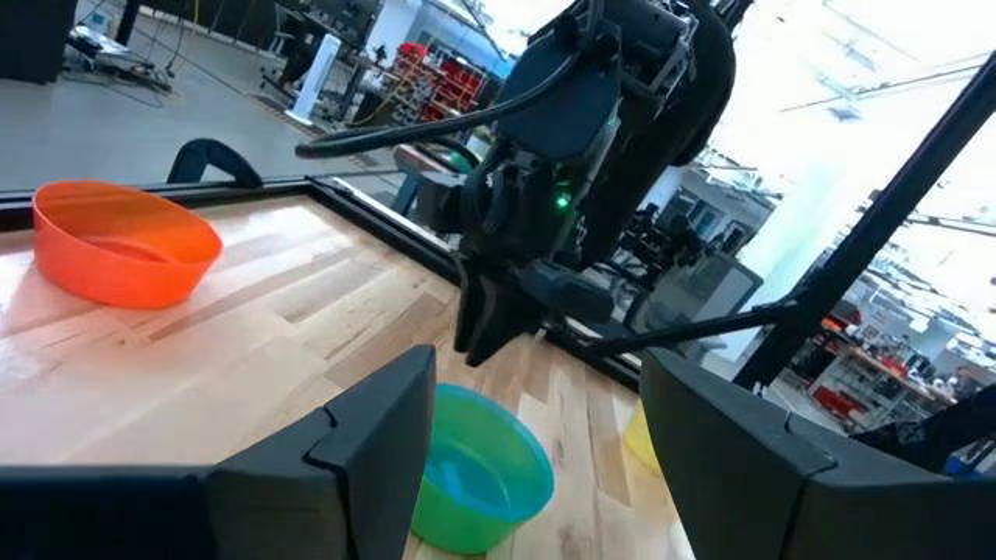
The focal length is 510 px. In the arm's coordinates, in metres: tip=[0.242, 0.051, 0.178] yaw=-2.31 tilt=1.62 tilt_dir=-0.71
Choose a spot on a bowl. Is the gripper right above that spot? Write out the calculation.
Bowl: pixel (95, 257)
Where the gripper would land: below the picture
Offset right in the picture ~ -0.234 m
Offset up in the picture ~ 0.225 m
Picture right, in the arm's axes = (cos(yaw), sin(yaw)) = (cos(-2.31), sin(-2.31)) = (-0.674, -0.739)
Picture up, in the arm's axes = (-sin(yaw), cos(yaw)) = (0.739, -0.674)
Move = offset right * picture right + offset up * picture up = -0.234 * (-0.674, -0.739) + 0.225 * (0.739, -0.674) = (0.324, 0.021) m
New position = tip + move = (0.242, 0.051) + (0.324, 0.021) = (0.566, 0.072) m
Distance to move = sqrt(0.324**2 + 0.021**2) = 0.325 m
Lined up (within 0.02 m)? 0.325 >= 0.02, so no
